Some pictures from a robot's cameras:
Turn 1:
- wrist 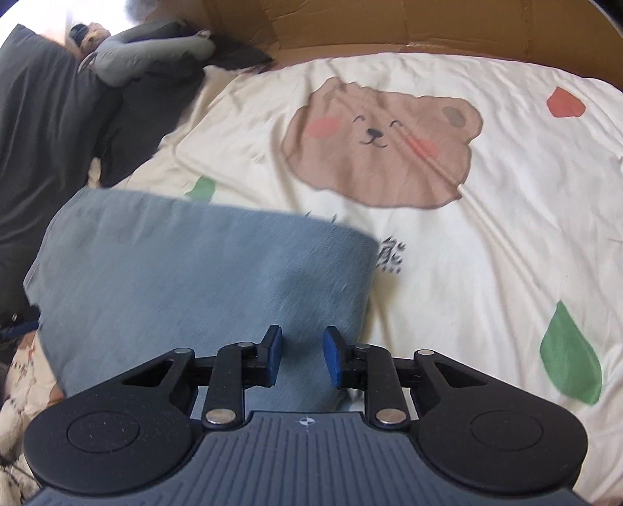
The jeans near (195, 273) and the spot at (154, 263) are 2.3 in apart.
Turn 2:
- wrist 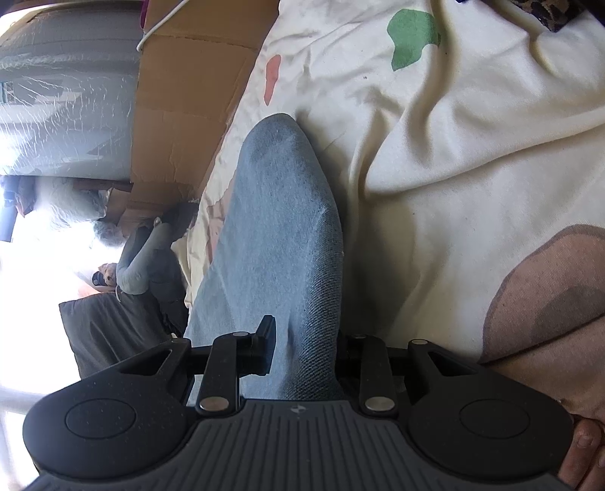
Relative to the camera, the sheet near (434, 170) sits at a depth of 4.5 in.
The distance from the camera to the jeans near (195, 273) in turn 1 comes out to 9.2 in.
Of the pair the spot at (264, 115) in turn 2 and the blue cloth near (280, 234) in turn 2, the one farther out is the spot at (264, 115) in turn 2.
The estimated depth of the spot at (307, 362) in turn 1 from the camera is 5.8 in.
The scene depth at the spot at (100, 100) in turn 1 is 16.3 in.
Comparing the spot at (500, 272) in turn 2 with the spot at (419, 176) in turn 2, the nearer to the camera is the spot at (500, 272) in turn 2.
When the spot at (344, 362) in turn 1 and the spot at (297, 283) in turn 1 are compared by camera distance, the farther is the spot at (297, 283) in turn 1.
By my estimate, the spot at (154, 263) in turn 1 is 10.1 in from the camera.
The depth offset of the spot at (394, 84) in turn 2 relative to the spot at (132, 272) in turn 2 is -23.3 in.
